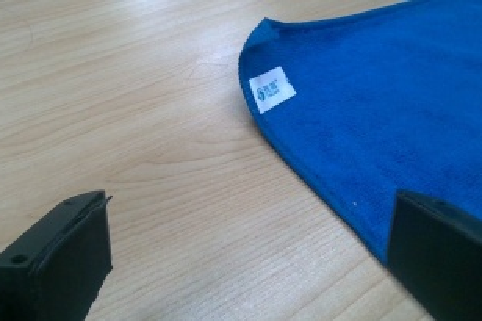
- Please work out how wide the small white label is. No need to be exact.
- 20 millimeters
- how far apart the small white label located at <273, 90> and the blue cloth located at <412, 113>
No need to be exact.
- 88 millimeters
